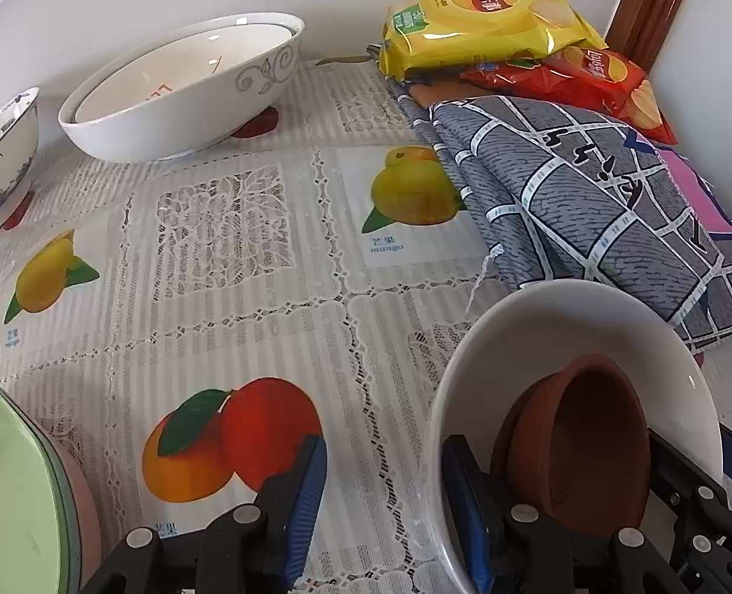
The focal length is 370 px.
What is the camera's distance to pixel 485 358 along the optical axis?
110 millimetres

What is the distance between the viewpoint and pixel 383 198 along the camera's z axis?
8.19 inches

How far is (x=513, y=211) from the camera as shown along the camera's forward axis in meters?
0.17

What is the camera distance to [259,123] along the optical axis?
0.832ft

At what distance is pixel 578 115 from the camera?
0.665ft

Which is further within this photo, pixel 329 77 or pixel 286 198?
pixel 329 77

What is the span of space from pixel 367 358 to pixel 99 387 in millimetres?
136

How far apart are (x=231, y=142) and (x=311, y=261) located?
0.440 feet

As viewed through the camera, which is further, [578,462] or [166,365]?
[166,365]

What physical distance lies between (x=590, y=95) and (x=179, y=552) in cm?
38.2

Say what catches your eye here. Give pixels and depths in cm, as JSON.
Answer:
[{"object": "big patterned bowl", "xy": [179, 98], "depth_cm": 16.6}, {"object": "fruit-print tablecloth", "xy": [246, 271], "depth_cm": 17.9}]

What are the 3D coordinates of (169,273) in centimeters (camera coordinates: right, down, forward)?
(-10.6, -1.6, 17.9)

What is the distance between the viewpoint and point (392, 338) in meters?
0.16

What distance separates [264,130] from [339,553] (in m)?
0.27

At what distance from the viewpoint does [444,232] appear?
0.649 feet

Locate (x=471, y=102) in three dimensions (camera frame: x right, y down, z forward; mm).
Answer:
(61, -119, 192)

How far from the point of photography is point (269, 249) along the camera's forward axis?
0.613ft

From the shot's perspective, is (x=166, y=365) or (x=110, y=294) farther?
(x=110, y=294)
